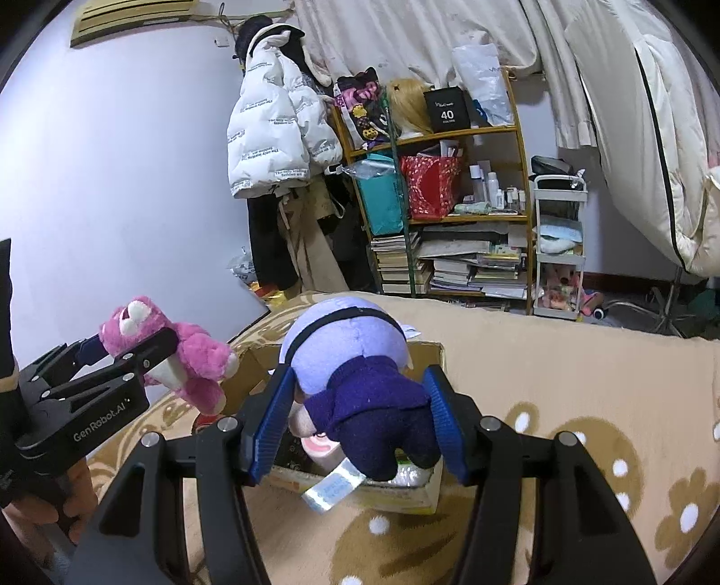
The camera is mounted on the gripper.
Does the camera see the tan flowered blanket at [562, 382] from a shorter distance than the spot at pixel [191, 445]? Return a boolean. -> false
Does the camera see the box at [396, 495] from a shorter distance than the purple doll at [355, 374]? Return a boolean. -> false
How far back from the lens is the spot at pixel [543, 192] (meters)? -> approx. 0.708 m
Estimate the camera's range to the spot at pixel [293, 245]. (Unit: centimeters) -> approx. 120.8 cm
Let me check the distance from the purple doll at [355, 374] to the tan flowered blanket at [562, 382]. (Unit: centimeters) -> approx. 33.2 cm
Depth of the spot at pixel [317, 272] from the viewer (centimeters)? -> approx. 128.3 cm
